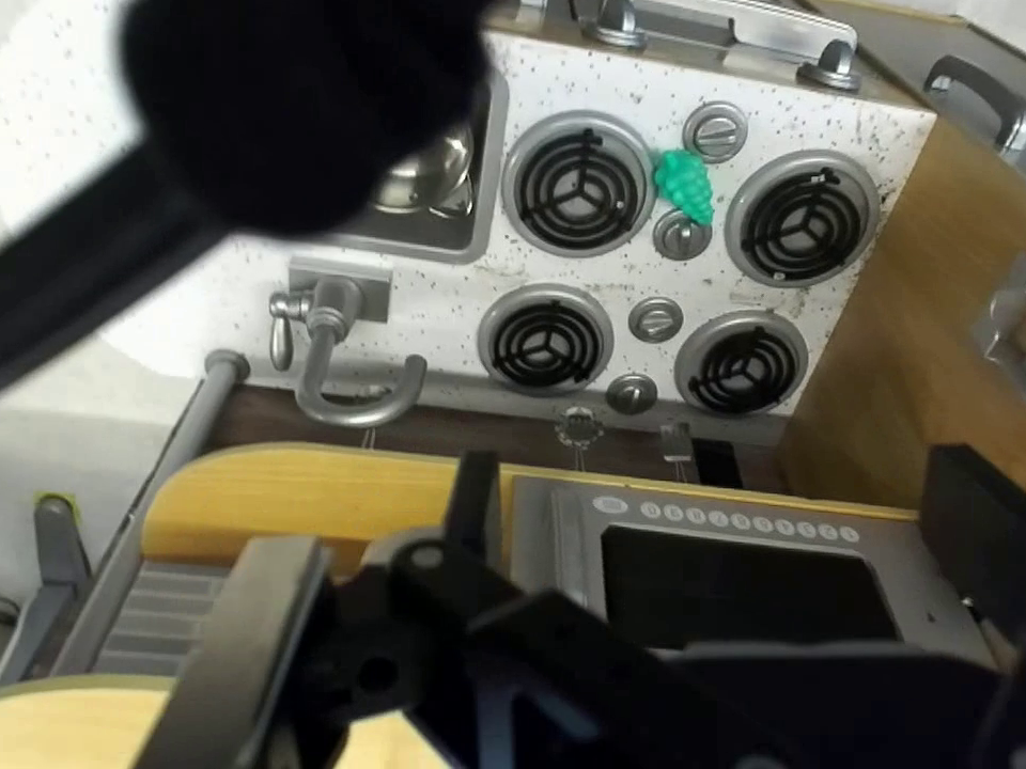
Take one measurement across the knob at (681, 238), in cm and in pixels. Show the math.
Physical size ~ 4.8 cm
Endpoints: (657, 227), (704, 250)
Size in the image = sqrt((704 - 657)**2 + (250 - 227)**2) = 52 px
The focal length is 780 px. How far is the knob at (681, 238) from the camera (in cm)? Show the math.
Depth = focal length * physical size / size in the image = 780 * 4.8 / 52 = 72.0 cm
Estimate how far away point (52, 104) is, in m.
0.616
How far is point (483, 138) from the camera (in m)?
0.649
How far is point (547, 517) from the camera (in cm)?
54.9
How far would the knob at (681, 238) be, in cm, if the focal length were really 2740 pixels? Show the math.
Depth = focal length * physical size / size in the image = 2740 * 4.8 / 52 = 252.9 cm
